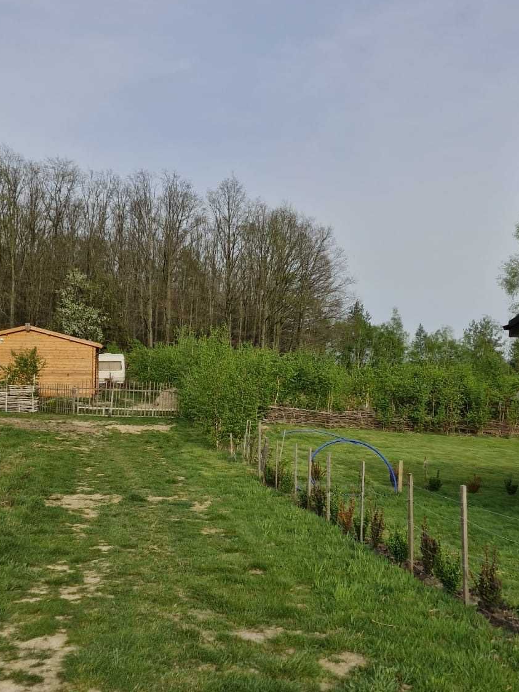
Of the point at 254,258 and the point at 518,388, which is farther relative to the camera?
the point at 254,258

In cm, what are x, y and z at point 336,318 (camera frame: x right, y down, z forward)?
(725, -256, 5485)

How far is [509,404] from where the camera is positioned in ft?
95.4

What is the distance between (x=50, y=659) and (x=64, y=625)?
0.64m

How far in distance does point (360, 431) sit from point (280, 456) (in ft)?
50.1

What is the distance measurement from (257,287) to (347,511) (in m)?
45.7

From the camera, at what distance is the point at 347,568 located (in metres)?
6.99

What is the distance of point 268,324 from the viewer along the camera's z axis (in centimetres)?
5363

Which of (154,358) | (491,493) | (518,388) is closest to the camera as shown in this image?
(491,493)

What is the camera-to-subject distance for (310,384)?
3068 cm

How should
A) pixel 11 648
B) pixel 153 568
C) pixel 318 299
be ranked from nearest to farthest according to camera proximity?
pixel 11 648
pixel 153 568
pixel 318 299

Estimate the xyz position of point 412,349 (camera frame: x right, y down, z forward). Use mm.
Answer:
(12131, 271, 46075)

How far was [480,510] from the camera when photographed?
11.6m

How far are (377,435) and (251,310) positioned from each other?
29199 mm

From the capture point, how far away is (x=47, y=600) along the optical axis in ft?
19.6

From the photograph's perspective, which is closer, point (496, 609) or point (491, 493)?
point (496, 609)

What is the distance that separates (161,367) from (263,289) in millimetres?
20446

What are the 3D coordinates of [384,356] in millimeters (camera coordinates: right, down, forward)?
(10082, 822, 47258)

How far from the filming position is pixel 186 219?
5753cm

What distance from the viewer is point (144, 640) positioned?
507 cm

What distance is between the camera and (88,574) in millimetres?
6796

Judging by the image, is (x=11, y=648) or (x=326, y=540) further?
(x=326, y=540)

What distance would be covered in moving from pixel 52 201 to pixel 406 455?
4525cm
